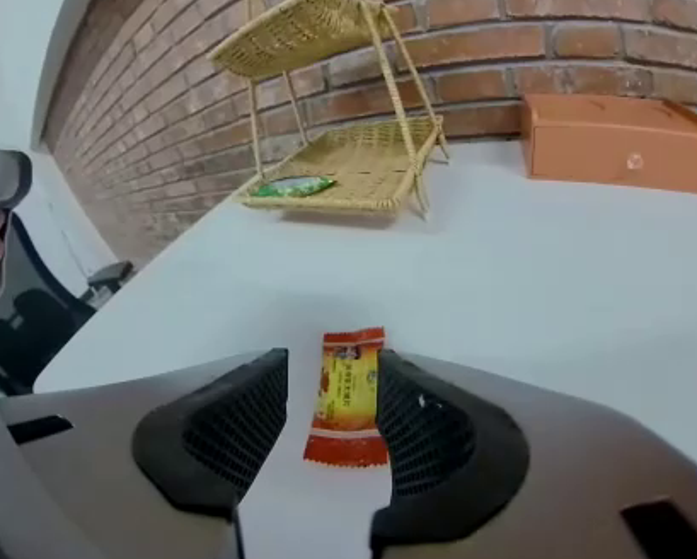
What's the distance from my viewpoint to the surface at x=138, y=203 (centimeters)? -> Roughly 96.5cm
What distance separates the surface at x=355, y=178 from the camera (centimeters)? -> Roughly 32.7cm
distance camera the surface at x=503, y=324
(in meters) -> Roughly 0.159m
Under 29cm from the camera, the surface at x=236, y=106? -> No
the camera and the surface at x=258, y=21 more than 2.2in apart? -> Yes
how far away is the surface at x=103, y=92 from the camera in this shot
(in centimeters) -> Roughly 54.0cm
